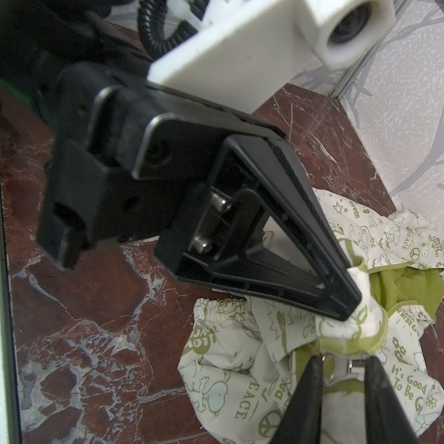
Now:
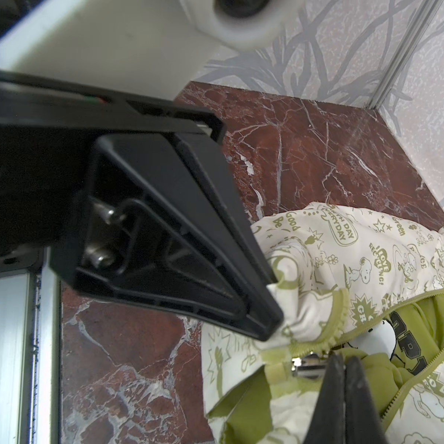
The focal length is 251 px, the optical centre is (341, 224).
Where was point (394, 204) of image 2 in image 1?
[351, 190]
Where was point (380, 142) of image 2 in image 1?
[340, 131]
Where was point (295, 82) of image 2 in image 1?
hidden
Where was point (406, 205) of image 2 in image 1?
[360, 192]
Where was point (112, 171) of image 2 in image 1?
moved
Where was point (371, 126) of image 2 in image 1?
[333, 115]
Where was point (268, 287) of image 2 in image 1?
moved
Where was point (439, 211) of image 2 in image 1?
[389, 201]
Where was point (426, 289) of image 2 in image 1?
[374, 265]
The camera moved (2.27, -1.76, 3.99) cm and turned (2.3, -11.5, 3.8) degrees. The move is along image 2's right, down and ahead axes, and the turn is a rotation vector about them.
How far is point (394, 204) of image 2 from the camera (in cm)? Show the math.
In image 1: (351, 190)
Lens distortion: small
With the camera's turn undone = (351, 190) rotated by (-2.3, 11.5, -3.8) degrees = (400, 197)
Parallax in y = 197 - 204 = -7 px, too small to triangulate
Estimated depth: about 58.9 cm
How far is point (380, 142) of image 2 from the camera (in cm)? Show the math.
In image 1: (340, 131)
Lens distortion: small, but non-square pixels can throw off triangulation
Estimated depth: about 71.1 cm
